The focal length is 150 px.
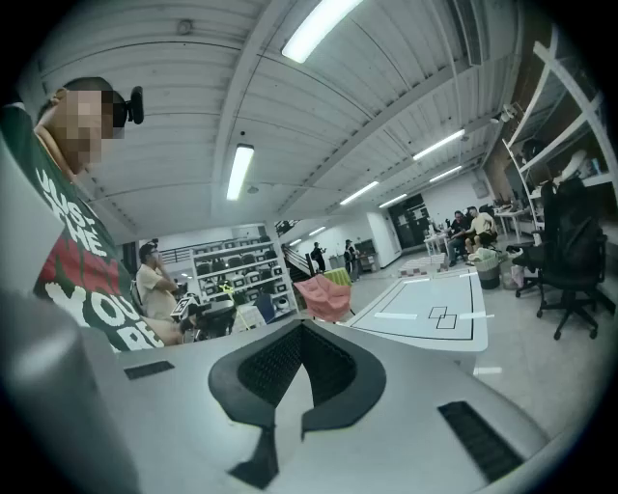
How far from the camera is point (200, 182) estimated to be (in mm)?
2051

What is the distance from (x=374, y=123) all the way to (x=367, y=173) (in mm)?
1924

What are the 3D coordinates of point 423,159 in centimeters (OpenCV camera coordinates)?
(335.1, -253.1, 317.0)

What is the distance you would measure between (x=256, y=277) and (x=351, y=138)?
341.3 cm

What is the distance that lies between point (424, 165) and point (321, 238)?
446.8cm

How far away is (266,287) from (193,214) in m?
2.50

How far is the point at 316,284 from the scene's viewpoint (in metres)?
2.67

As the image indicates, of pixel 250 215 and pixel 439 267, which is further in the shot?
pixel 250 215

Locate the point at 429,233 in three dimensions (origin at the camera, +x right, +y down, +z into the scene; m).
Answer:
(3.936, -0.426, 3.896)

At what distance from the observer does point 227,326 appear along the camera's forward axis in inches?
12.50

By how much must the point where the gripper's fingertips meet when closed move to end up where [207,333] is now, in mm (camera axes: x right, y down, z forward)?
(-237, 158, 177)

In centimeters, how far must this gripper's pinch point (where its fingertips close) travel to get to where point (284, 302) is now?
376.9

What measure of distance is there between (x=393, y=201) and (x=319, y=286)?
190.79 inches

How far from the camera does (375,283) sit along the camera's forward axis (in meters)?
4.03

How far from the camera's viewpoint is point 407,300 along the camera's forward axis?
2.291 ft

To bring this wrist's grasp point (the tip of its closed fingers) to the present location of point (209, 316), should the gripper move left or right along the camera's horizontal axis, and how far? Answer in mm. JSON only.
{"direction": "left", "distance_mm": 234}

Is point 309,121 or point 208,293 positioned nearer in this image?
point 309,121

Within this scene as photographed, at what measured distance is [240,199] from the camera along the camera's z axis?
123.06 inches

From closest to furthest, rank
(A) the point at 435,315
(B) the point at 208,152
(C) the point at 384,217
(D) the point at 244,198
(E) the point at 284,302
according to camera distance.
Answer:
(A) the point at 435,315
(B) the point at 208,152
(D) the point at 244,198
(E) the point at 284,302
(C) the point at 384,217

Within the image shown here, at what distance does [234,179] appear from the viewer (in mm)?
1883

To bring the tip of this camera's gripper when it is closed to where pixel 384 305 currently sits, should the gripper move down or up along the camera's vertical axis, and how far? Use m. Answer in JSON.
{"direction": "down", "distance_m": 0.287}

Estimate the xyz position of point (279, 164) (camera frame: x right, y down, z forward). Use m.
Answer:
(-0.504, -1.504, 2.415)

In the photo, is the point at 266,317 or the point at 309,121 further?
the point at 266,317

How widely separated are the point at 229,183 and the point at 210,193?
88.5 centimetres

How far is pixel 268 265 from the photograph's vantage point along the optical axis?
12.155 feet

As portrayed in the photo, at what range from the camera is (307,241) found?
576.5 centimetres

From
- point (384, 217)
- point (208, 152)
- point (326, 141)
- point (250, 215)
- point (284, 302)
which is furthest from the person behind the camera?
point (384, 217)
